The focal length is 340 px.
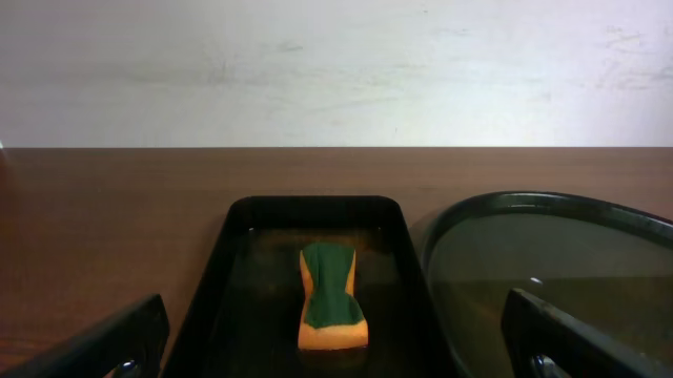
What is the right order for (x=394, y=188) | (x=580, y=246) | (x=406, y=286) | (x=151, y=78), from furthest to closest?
(x=151, y=78), (x=394, y=188), (x=580, y=246), (x=406, y=286)

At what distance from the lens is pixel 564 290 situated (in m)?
0.33

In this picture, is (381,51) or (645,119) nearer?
(381,51)

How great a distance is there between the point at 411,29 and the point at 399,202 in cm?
29.0

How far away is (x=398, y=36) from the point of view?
0.56 metres

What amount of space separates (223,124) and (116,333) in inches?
23.00

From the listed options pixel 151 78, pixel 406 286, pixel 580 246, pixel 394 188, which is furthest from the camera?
pixel 151 78

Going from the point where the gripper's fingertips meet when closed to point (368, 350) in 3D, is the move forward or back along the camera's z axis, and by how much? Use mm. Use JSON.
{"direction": "forward", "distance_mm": 178}

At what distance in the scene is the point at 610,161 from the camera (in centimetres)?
61.0

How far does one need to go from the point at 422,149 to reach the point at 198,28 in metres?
0.43

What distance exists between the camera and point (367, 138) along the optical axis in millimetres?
639

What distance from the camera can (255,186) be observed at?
1.674 ft

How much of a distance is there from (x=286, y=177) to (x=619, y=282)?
1.400ft

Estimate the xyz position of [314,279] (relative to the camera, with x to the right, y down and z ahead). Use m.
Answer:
(-0.019, 0.080, 0.304)

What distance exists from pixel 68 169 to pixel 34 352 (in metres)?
0.38

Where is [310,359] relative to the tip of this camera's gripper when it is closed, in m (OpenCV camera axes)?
(-0.019, 0.099, 0.171)

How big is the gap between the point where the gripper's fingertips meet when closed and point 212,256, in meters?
0.24

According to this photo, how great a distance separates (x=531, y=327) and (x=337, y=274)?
0.23 metres

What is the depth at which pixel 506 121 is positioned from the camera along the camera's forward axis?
2.080 ft

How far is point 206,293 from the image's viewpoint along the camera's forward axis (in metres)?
0.29

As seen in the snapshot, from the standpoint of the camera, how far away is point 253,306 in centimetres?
31.0

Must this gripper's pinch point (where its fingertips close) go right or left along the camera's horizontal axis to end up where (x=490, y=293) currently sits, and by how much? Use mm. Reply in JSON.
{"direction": "right", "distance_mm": 150}

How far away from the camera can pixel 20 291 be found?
1.059ft

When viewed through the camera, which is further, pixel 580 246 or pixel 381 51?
pixel 381 51

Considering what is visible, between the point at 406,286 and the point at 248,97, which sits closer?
the point at 406,286

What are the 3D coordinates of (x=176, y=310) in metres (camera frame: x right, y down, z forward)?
(-0.145, 0.109, 0.307)

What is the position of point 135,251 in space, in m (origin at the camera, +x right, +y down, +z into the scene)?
(-0.223, 0.068, 0.377)
